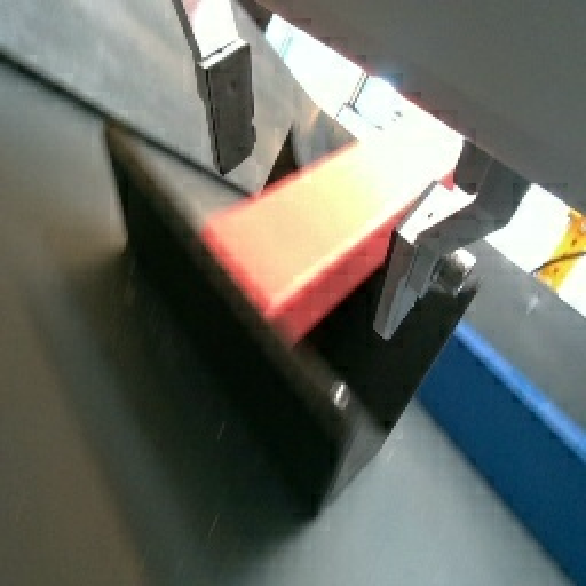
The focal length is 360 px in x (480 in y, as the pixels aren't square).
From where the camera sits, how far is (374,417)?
17.4cm

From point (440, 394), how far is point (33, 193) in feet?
0.870

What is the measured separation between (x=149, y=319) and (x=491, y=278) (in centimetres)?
54.9

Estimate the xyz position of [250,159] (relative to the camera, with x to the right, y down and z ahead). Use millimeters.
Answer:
(-45, -126, 450)

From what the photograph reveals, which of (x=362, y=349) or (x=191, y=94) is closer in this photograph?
(x=362, y=349)

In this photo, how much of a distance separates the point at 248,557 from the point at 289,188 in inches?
4.08

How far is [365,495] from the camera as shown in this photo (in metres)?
0.140

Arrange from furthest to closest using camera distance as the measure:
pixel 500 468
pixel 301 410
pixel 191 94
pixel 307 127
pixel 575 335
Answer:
pixel 307 127
pixel 575 335
pixel 191 94
pixel 500 468
pixel 301 410

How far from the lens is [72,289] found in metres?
0.118

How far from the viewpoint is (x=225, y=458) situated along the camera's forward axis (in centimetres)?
10.7

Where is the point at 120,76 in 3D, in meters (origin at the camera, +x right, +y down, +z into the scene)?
(-0.138, -0.135, 0.295)

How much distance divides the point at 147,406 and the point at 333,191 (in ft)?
0.322

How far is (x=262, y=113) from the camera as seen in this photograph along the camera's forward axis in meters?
0.490

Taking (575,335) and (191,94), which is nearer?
(191,94)

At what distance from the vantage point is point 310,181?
15.6 cm

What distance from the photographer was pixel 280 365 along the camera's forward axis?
0.291 ft

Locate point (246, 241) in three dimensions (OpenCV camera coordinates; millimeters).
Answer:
(-14, -14, 128)

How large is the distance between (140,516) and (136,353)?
0.151ft

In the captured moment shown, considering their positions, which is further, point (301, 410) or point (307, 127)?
point (307, 127)

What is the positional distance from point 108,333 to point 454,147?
0.190m

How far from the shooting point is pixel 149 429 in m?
0.097

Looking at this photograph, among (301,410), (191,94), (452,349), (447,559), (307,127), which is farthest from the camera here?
(307,127)

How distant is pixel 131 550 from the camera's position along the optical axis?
7.3cm
